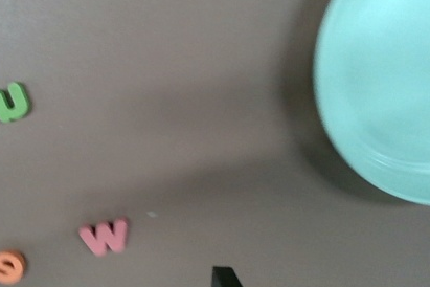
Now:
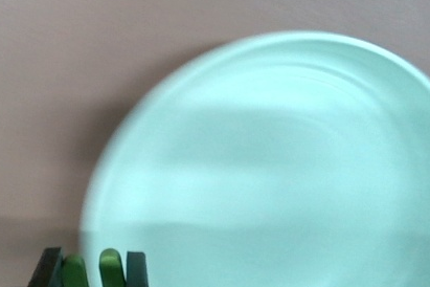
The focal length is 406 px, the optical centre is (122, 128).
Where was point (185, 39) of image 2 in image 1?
out of view
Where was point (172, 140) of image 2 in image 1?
[349, 23]
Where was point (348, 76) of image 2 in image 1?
out of view
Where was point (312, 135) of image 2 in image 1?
out of view
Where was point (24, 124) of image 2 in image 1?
[239, 47]
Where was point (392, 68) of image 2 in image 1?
out of view
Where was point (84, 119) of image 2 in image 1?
[279, 31]
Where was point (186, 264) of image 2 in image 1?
[384, 112]
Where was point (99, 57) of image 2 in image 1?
out of view
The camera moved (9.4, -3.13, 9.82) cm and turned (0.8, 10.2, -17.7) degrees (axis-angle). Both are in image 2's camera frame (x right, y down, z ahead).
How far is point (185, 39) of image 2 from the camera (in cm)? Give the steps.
In image 1: out of view, so can't triangulate
Depth ≈ 20.2 cm
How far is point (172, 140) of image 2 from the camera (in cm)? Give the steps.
In image 1: (349, 23)
Lens distortion: small
Without the rotation = (349, 23) rotated by (-0.8, -10.2, 17.7) degrees = (280, 94)
Shift in x = 280 - 172 = 108 px
Pixels from centre = 280 - 122 = 158 px
Depth = (focal length × move right - pixels from centre × move ahead) / shift = (406 × 9.4 - 158 × 9.82) / 108 = (3816.4 - 1551.56) / 108 = 2264.84 / 108 = 21.0 cm
